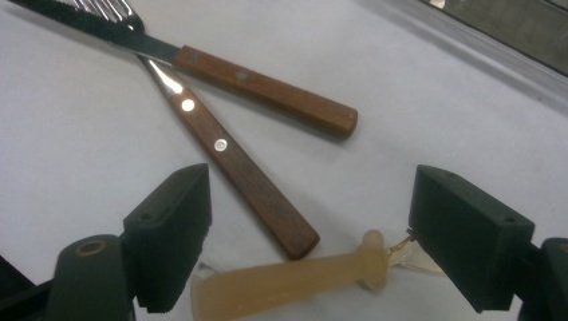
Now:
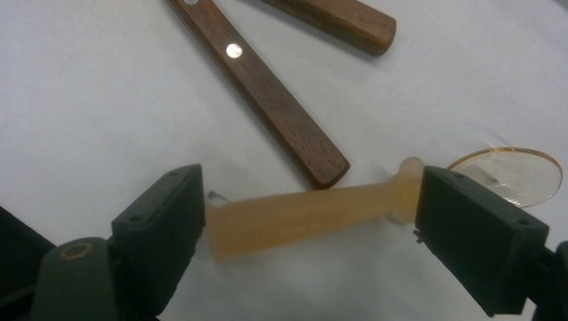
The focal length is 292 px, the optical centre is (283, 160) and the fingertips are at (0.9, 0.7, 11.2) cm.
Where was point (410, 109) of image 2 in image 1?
[375, 183]
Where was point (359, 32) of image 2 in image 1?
[325, 123]
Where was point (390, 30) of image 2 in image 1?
[351, 119]
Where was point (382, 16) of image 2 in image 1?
[344, 108]
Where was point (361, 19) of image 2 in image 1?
[325, 112]
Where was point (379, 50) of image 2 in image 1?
[344, 135]
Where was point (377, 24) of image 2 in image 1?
[339, 115]
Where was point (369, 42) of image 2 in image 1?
[334, 129]
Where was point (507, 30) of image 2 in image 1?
[461, 108]
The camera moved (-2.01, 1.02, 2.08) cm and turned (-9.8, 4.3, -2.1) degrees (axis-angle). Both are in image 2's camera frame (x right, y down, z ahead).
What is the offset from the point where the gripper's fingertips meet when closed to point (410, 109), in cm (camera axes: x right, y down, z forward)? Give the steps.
In image 1: (375, 183)
Lens distortion: small
Without the rotation = (375, 183) rotated by (9.8, -4.3, 2.1) degrees = (351, 136)
Shift in x = 351 - 410 = -59 px
Pixels from centre = 351 - 283 = 68 px
Depth = (focal length · move right - pixels from centre · move ahead) / shift = (292 · (-2.01) - 68 · 2.08) / (-59) = (-586.92 - 141.44) / (-59) = -728.36 / (-59) = 12.3 cm
Right of the camera = (x - centre x) · depth / focal length = (410 - 283) · 12.3 / 292 = 5.3 cm
Down from the camera = (y - centre y) · depth / focal length = (109 - 160) · 12.3 / 292 = -2.1 cm
Offset = (right, down, depth) - fingertips = (5.3, -2.1, 12.3) - (0.9, 0.7, 11.2) = (4.4, -2.8, 1.1) cm
Between the fingers? no
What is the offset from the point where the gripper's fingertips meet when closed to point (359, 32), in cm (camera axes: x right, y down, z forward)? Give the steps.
In image 1: (325, 123)
Lens distortion: small
Without the rotation = (325, 123) rotated by (9.8, -4.3, 2.1) degrees = (306, 72)
Shift in x = 306 - 359 = -53 px
Pixels from centre = 306 - 283 = 23 px
Depth = (focal length · move right - pixels from centre · move ahead) / shift = (292 · (-2.01) - 23 · 2.08) / (-53) = (-586.92 - 47.84) / (-53) = -634.76 / (-53) = 12.0 cm
Right of the camera = (x - centre x) · depth / focal length = (359 - 283) · 12.0 / 292 = 3.1 cm
Down from the camera = (y - centre y) · depth / focal length = (32 - 160) · 12.0 / 292 = -5.3 cm
Offset = (right, down, depth) - fingertips = (3.1, -5.3, 12.0) - (0.9, 0.7, 11.2) = (2.2, -6.0, 0.8) cm
Between the fingers? no
